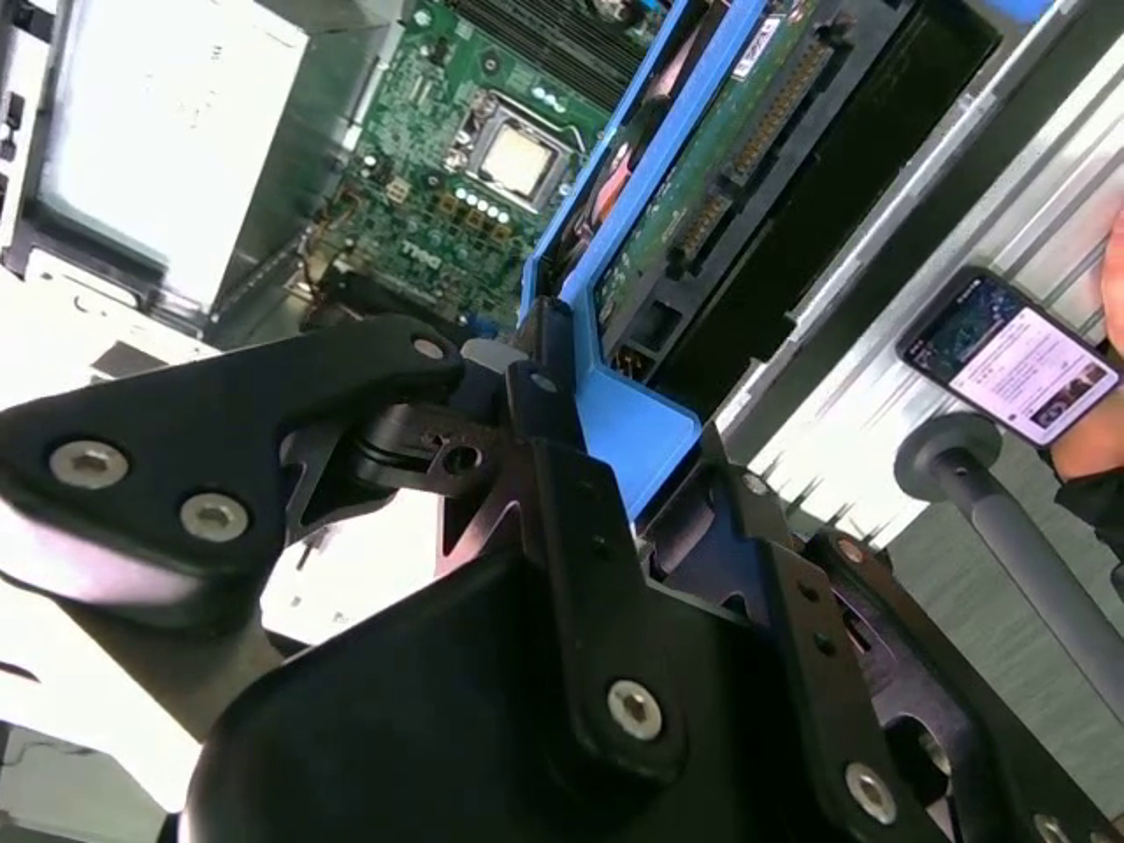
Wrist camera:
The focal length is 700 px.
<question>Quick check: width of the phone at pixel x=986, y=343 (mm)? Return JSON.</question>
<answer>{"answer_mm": 79}</answer>
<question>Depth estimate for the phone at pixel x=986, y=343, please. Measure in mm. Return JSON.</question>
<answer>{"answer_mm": 484}</answer>
